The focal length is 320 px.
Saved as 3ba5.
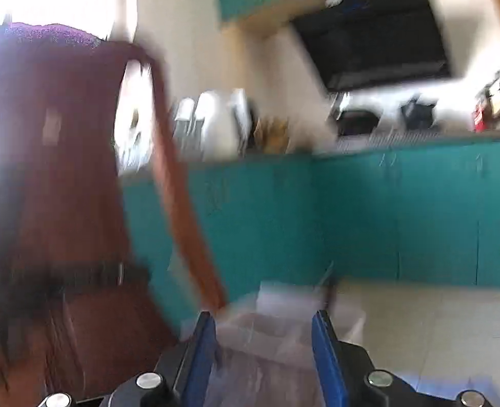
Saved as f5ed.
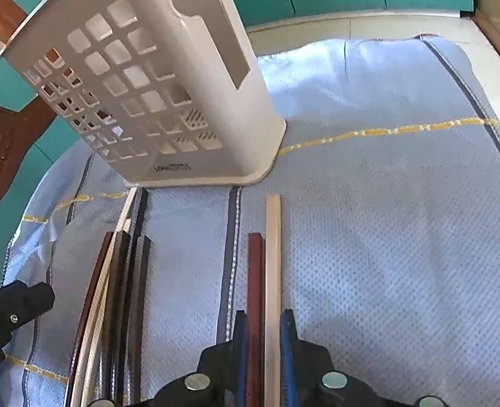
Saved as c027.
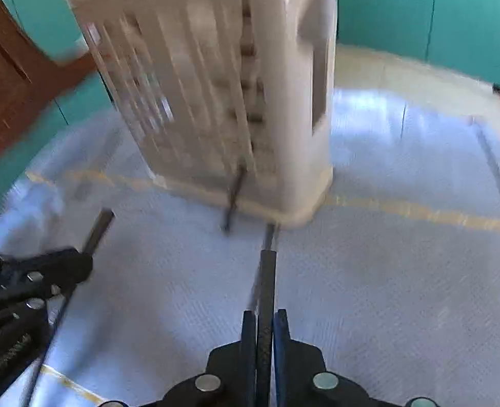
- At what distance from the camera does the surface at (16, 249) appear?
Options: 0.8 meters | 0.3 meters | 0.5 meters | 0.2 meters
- 0.2 meters
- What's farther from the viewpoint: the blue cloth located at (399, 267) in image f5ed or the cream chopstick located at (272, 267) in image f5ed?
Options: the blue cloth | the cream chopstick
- the cream chopstick
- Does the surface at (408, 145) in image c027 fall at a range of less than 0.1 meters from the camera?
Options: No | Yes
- No
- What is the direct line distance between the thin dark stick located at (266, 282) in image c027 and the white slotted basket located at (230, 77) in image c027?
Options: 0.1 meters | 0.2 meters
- 0.1 meters
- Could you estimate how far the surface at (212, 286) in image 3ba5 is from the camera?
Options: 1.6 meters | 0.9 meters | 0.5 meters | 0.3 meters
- 0.5 meters
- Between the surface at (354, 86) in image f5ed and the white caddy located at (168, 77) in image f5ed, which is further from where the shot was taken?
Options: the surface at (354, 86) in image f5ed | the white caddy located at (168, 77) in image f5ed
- the surface at (354, 86) in image f5ed
